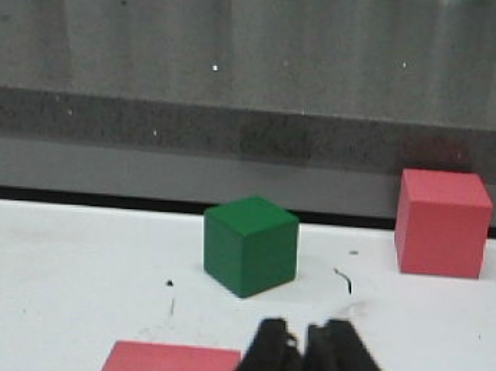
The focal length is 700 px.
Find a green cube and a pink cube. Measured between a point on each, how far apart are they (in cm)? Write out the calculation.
Green cube: at (250, 234), depth ≈ 46.1 cm
Pink cube: at (445, 206), depth ≈ 50.0 cm
Difference in the image plane ≈ 13.7 cm
Depth difference = 50.0 − 46.1 = 3.9 cm
Total distance = √(difference in the image plane² + depth difference²) = √(13.7² + 3.9²) = 14.2 cm
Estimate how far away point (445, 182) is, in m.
0.535
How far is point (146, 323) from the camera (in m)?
0.445
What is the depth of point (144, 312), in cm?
45.6
